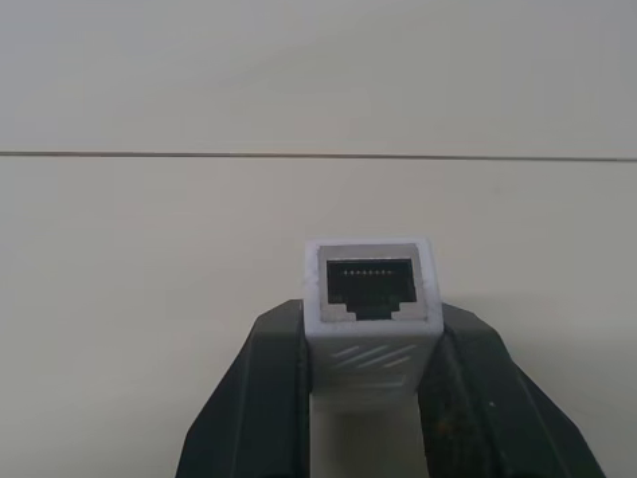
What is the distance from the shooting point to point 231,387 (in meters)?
0.07

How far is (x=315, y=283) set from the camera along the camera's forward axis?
8.0cm

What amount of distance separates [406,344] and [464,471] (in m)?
0.02

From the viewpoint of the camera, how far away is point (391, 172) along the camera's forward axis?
0.483 ft

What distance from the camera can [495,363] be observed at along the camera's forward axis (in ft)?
0.23

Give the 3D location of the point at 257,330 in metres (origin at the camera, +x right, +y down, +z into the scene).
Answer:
(-0.009, 0.013, 0.076)

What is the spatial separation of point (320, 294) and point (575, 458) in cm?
3.9

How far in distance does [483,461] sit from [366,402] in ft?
0.11

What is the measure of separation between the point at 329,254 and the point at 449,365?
0.02 meters

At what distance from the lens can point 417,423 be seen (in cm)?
9.5

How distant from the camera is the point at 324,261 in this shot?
3.23 inches

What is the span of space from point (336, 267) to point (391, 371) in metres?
0.02

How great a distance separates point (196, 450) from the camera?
0.200ft

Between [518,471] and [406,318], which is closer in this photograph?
[518,471]

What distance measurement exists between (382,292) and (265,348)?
0.77 inches

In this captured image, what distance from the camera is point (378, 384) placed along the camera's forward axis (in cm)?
8.8

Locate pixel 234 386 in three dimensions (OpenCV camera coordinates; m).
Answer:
(-0.011, 0.019, 0.068)

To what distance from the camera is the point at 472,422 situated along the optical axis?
0.06 metres

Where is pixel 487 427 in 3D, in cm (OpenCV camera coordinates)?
(2.0, 2.2, 6.1)
